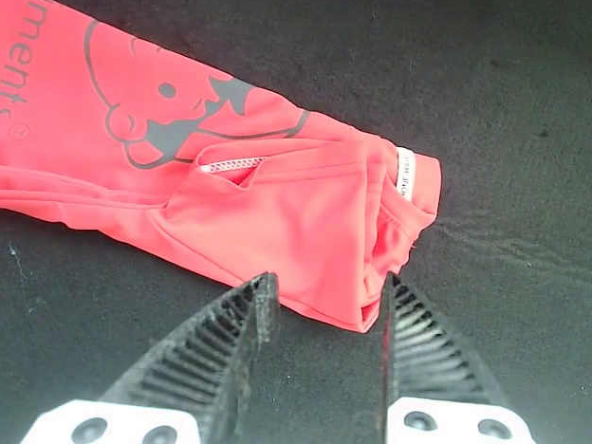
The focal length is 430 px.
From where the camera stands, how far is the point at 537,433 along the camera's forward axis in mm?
290

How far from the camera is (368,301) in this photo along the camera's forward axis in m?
0.254

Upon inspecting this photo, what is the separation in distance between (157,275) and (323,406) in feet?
0.428

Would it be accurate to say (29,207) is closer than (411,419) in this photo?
No

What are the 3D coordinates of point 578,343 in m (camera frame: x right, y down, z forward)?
(0.191, 0.082, 0.295)

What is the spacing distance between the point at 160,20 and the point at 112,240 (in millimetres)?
139

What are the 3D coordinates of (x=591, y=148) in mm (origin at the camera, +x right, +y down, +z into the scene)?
(205, -51, 303)

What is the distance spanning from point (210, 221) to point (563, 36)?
276 mm

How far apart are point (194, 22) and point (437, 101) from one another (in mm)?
165

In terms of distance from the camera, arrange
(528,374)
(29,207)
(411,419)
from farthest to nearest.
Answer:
(528,374)
(29,207)
(411,419)

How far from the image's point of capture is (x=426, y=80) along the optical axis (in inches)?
11.35

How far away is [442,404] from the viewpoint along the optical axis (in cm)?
7.9

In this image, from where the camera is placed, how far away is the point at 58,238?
254mm

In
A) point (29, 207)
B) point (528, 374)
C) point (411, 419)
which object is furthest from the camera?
point (528, 374)

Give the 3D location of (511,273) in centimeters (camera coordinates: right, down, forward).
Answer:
(14.3, 3.4, 29.0)

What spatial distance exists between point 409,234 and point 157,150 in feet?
0.526

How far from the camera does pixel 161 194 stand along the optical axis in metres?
0.256

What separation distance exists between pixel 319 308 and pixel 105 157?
154 mm

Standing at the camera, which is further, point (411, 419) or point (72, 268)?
point (72, 268)

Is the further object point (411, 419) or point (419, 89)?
point (419, 89)

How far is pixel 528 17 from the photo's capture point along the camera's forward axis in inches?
11.83

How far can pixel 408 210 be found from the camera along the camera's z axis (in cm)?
25.9

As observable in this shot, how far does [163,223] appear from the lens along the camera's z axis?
0.813 ft
